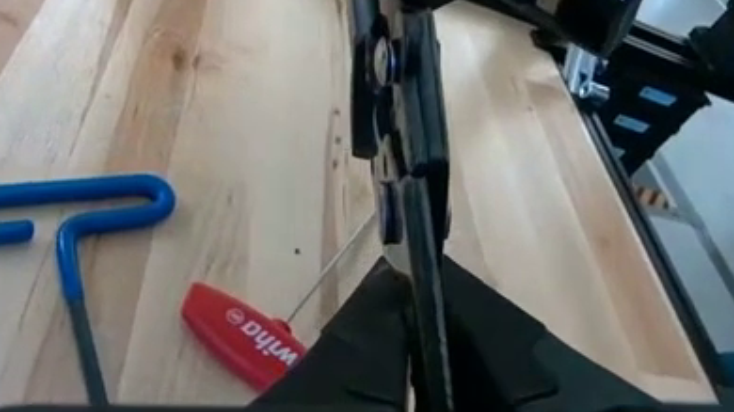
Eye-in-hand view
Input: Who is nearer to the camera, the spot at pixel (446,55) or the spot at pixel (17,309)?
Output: Going with the spot at pixel (17,309).
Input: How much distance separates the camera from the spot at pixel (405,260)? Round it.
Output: It's roughly 0.09 m from the lens.
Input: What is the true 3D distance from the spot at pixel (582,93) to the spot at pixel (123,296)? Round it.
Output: Estimated: 0.43 m.
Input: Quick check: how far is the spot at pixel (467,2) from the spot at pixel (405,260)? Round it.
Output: roughly 0.54 m
